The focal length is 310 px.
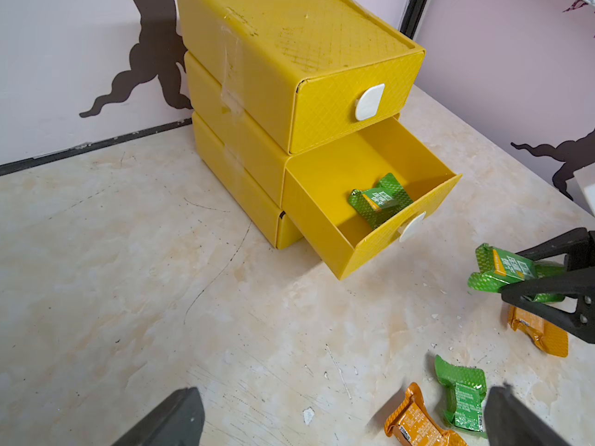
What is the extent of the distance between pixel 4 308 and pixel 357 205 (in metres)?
0.37

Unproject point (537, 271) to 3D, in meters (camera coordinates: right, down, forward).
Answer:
(0.227, 0.043, 0.265)

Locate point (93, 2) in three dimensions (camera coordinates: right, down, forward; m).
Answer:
(-0.250, -0.256, 0.427)

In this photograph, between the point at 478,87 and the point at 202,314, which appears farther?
the point at 478,87

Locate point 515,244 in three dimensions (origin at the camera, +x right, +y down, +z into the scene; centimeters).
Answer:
(37.4, 3.4, 48.7)

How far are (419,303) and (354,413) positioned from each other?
0.520 ft

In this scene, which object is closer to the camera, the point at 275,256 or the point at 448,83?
the point at 275,256

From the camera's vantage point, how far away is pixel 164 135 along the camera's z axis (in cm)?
51.9

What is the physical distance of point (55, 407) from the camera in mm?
292

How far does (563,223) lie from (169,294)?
683 millimetres

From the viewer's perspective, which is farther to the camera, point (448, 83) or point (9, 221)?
point (448, 83)

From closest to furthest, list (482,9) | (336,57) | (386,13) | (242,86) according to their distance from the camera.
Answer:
1. (336,57)
2. (242,86)
3. (482,9)
4. (386,13)

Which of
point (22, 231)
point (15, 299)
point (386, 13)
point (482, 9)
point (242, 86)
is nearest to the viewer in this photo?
point (242, 86)

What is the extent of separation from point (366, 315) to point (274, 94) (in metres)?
0.26

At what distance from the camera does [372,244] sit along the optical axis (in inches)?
11.57

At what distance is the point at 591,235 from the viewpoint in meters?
0.24

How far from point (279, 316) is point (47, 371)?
0.701 ft

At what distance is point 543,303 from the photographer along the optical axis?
257mm

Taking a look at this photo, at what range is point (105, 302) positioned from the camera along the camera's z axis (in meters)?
0.35

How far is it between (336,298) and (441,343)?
0.467 ft

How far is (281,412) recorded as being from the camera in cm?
30.4

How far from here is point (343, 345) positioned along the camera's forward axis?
0.35 m

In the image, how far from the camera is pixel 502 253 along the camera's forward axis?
0.27m
